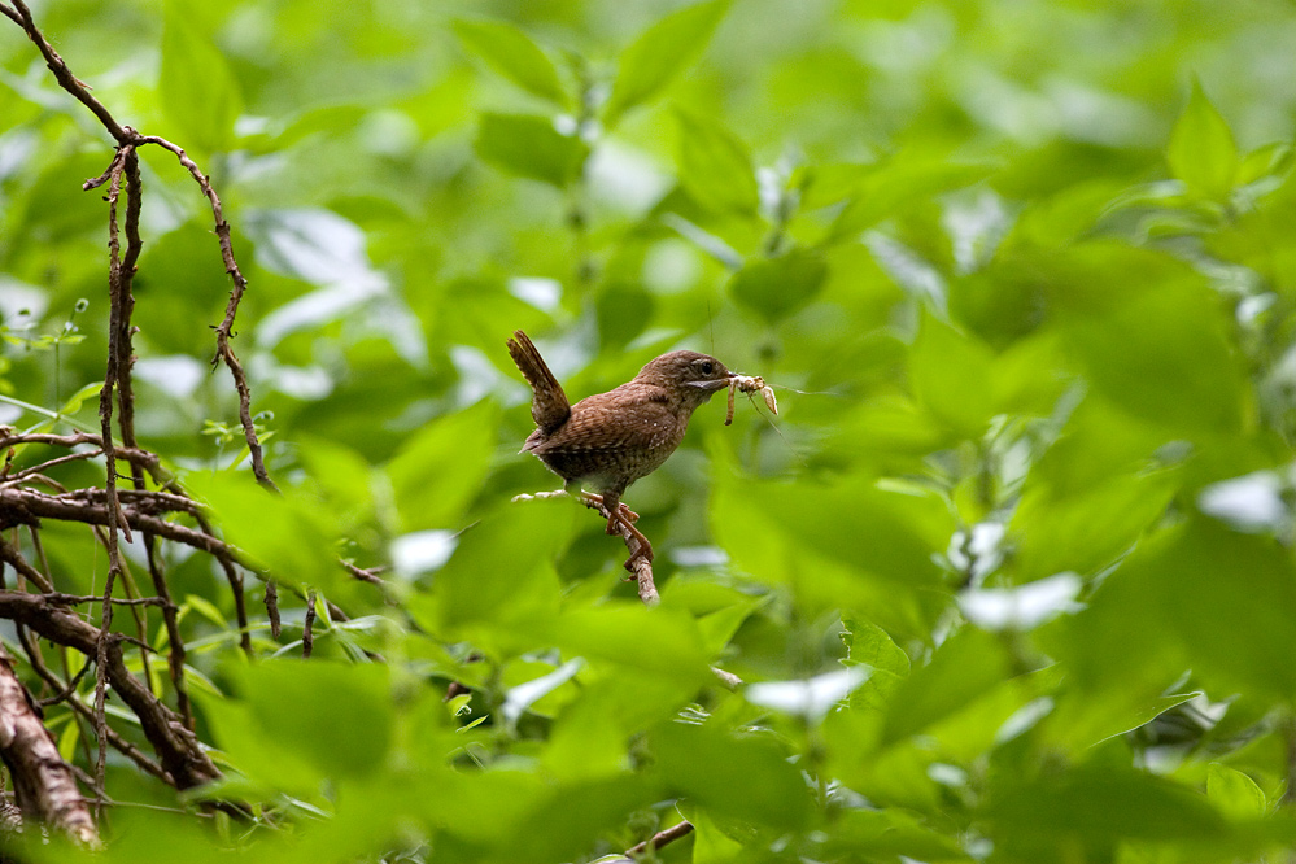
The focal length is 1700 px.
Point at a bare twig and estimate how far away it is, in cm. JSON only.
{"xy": [230, 306], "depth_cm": 57.3}
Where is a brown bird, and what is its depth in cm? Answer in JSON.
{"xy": [615, 426], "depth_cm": 75.5}
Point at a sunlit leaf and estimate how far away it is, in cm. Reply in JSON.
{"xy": [1203, 148], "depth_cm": 74.4}
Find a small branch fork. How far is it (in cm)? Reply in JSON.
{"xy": [625, 535], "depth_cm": 72.1}
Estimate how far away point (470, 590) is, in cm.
43.9
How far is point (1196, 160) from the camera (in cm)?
74.8
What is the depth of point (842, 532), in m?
0.436
